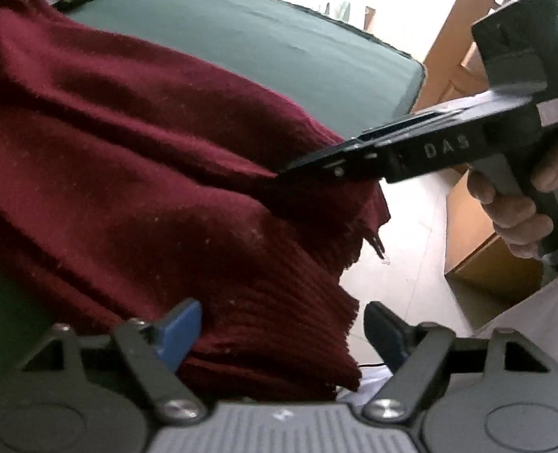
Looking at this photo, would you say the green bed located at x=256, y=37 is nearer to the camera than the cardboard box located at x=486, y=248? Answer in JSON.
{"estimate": true}
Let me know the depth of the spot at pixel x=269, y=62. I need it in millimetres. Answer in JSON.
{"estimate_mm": 351}
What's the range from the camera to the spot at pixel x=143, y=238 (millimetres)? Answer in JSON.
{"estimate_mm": 176}
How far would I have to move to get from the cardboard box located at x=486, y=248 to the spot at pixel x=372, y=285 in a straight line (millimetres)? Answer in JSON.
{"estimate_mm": 432}
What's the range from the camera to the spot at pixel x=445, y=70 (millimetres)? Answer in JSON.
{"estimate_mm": 1273}
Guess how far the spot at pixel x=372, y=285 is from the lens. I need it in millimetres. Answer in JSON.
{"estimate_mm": 1173}
